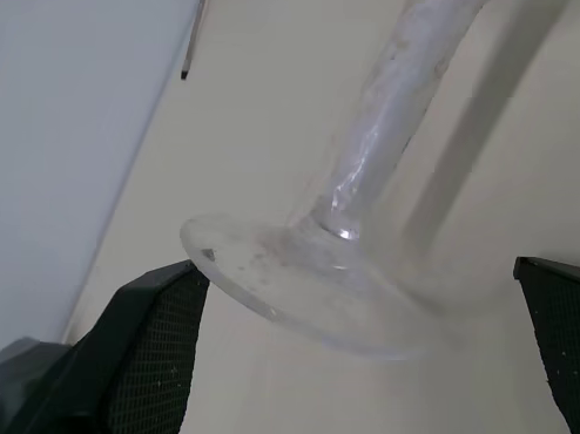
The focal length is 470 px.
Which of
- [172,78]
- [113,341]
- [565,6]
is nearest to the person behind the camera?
[113,341]

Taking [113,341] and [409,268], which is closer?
[113,341]

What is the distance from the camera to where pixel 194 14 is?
546mm

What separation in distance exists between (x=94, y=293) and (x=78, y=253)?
8.7cm

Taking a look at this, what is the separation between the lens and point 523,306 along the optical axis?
0.325 feet

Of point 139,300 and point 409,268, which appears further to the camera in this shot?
point 409,268

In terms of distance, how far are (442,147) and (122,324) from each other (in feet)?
0.358

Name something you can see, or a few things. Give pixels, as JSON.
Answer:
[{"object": "wine glass", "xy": [345, 251]}]

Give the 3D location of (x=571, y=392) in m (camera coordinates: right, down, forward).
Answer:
(0.049, 0.031, 0.078)

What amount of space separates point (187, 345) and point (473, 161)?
9.3 centimetres

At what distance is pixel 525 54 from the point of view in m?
0.124

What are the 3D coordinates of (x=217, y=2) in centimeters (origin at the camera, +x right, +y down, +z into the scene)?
(-7.3, -21.9, 48.7)

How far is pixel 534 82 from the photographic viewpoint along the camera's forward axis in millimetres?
120

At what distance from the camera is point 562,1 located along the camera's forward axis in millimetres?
118

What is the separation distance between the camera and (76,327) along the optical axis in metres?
0.601

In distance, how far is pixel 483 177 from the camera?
12.6 cm

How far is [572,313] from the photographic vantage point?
7.8 cm

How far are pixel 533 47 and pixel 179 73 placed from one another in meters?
0.456
